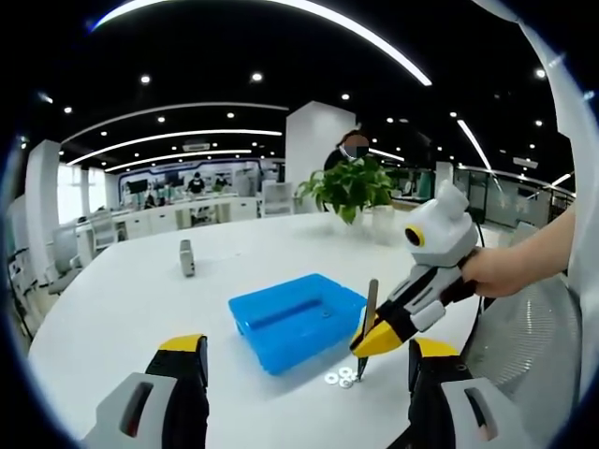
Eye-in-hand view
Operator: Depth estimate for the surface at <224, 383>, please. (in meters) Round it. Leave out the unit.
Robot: 0.17
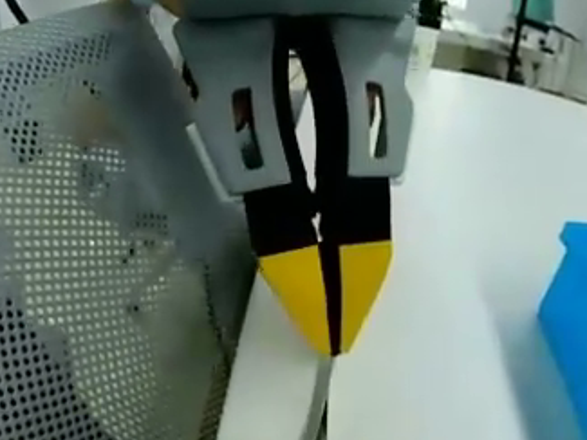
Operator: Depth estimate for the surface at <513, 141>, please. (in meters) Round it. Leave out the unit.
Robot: 0.36
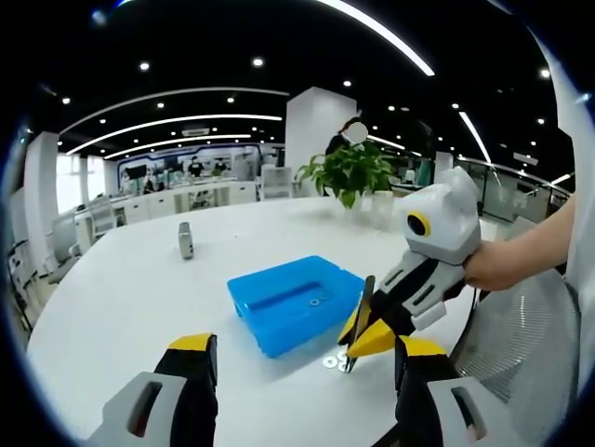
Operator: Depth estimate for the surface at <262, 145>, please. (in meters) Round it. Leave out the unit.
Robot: 4.90
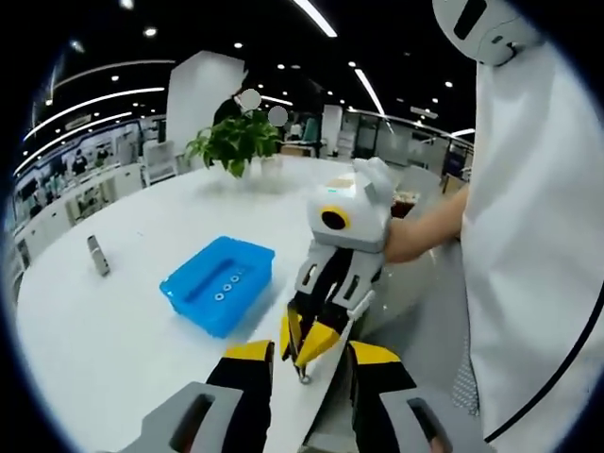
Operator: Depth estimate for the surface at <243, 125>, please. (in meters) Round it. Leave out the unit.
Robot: 0.61
